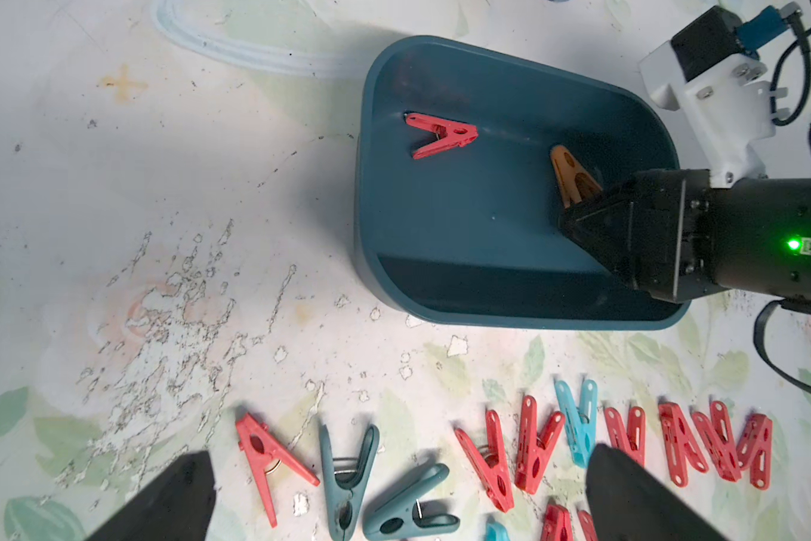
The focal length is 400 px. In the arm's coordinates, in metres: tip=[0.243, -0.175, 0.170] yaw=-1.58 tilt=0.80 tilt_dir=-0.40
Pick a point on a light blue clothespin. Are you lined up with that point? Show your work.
Light blue clothespin: pixel (580, 416)
Going straight down, the gripper lands at: (300, 387)
Gap right in the image ≈ 0.203 m
Gap up in the image ≈ -0.026 m
Image right, in the arm's axes = (cos(yaw), sin(yaw)) = (cos(-1.58), sin(-1.58)) = (-0.009, -1.000)
Image up, in the arm's axes = (-sin(yaw), cos(yaw)) = (1.000, -0.009)
Move = gap right × image right + gap up × image up = 0.203 × (-0.009, -1.000) + (-0.026) × (1.000, -0.009) = (-0.028, -0.203) m
Goal = tip + move = (0.243, -0.175) + (-0.028, -0.203) = (0.215, -0.378) m
Distance to move = √((-0.028)² + (-0.203)²) = 0.205 m
Lined up (within 0.02 m)? 0.205 ≥ 0.02, so no
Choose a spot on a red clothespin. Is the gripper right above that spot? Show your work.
Red clothespin: pixel (258, 443)
Going straight down, the gripper lands at: (300, 387)
Gap right in the image ≈ -0.022 m
Gap up in the image ≈ -0.027 m
Image right, in the arm's axes = (cos(yaw), sin(yaw)) = (cos(-1.58), sin(-1.58)) = (-0.009, -1.000)
Image up, in the arm's axes = (-sin(yaw), cos(yaw)) = (1.000, -0.009)
Move = gap right × image right + gap up × image up = -0.022 × (-0.009, -1.000) + (-0.027) × (1.000, -0.009) = (-0.027, 0.022) m
Goal = tip + move = (0.243, -0.175) + (-0.027, 0.022) = (0.216, -0.153) m
Distance to move = √((-0.027)² + 0.022²) = 0.035 m
Lined up (within 0.02 m)? 0.035 ≥ 0.02, so no
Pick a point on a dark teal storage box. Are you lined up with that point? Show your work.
Dark teal storage box: pixel (465, 254)
Going straight down, the gripper lands at: (300, 387)
Gap right in the image ≈ 0.112 m
Gap up in the image ≈ 0.081 m
Image right, in the arm's axes = (cos(yaw), sin(yaw)) = (cos(-1.58), sin(-1.58)) = (-0.009, -1.000)
Image up, in the arm's axes = (-sin(yaw), cos(yaw)) = (1.000, -0.009)
Move = gap right × image right + gap up × image up = 0.112 × (-0.009, -1.000) + 0.081 × (1.000, -0.009) = (0.080, -0.113) m
Goal = tip + move = (0.243, -0.175) + (0.080, -0.113) = (0.323, -0.288) m
Distance to move = √(0.080² + (-0.113)²) = 0.138 m
Lined up (within 0.02 m)? 0.138 ≥ 0.02, so no
